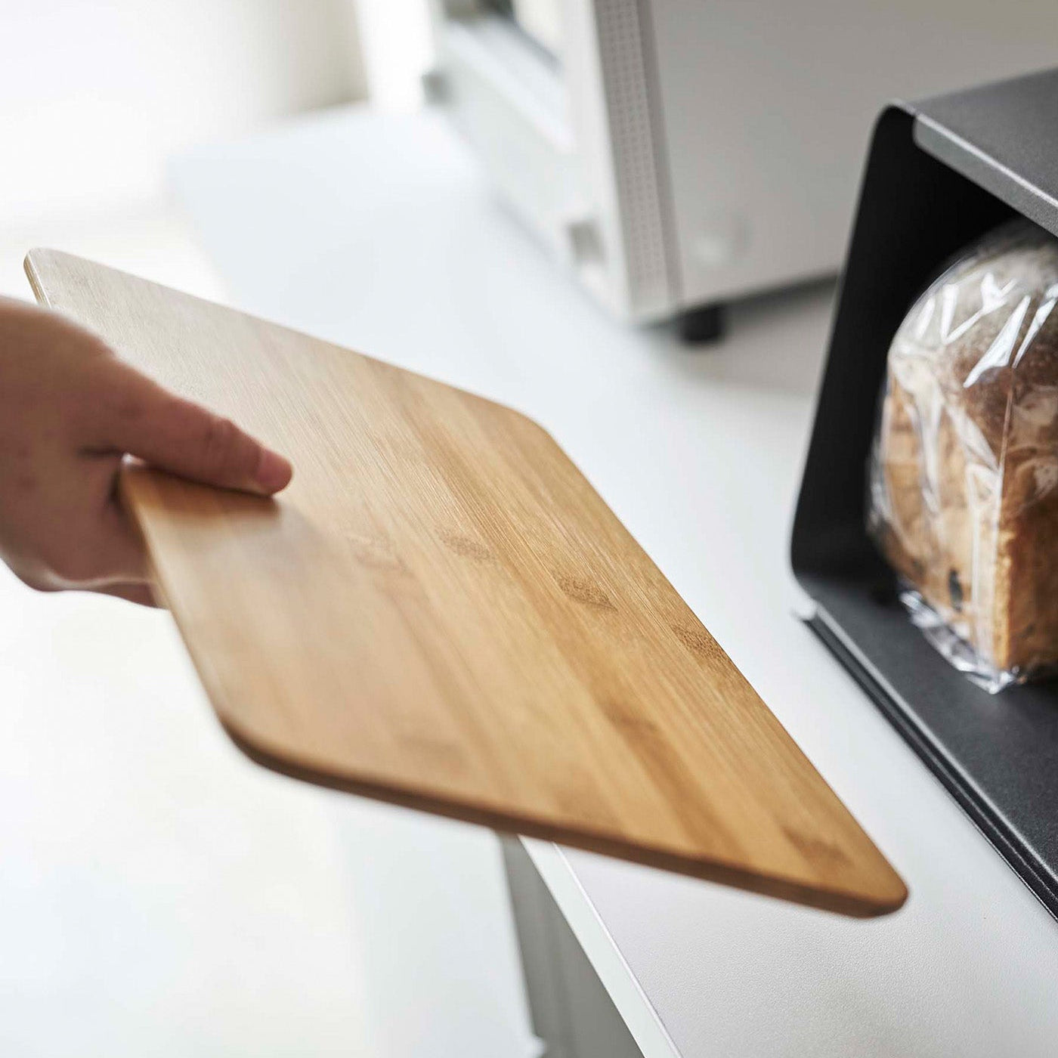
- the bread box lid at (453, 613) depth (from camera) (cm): 56.4
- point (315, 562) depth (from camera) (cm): 56.7
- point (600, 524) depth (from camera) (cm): 64.0
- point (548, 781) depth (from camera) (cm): 50.8
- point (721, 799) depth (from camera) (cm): 53.5
